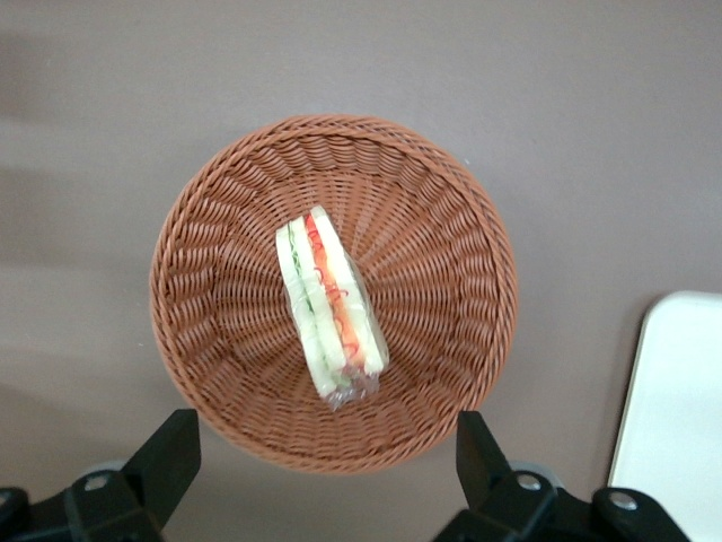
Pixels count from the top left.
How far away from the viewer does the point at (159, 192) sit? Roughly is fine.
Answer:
about 385 millimetres
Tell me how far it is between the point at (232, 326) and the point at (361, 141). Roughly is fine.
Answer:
about 197 millimetres
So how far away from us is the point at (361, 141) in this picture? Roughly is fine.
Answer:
about 334 millimetres
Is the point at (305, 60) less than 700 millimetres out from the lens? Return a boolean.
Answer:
true
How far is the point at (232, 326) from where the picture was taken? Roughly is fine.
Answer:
about 392 millimetres
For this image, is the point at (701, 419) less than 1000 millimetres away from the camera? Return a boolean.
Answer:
true
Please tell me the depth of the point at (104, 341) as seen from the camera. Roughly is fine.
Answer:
about 405 millimetres
